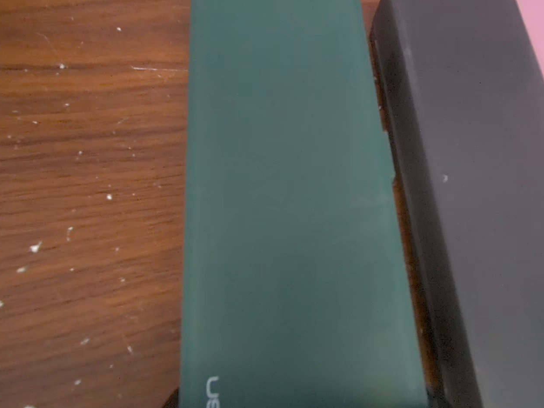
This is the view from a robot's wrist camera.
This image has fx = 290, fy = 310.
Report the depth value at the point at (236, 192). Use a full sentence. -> Relative to the camera, the point at (236, 192) sits at a depth of 10.5 cm.
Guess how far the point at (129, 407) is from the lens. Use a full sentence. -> The camera depth at the point at (129, 407) is 10.7 cm.
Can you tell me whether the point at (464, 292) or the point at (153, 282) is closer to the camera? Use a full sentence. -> From the camera's viewpoint, the closer of the point at (464, 292) and the point at (153, 282) is the point at (464, 292).
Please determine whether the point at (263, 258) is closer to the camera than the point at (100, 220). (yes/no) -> yes
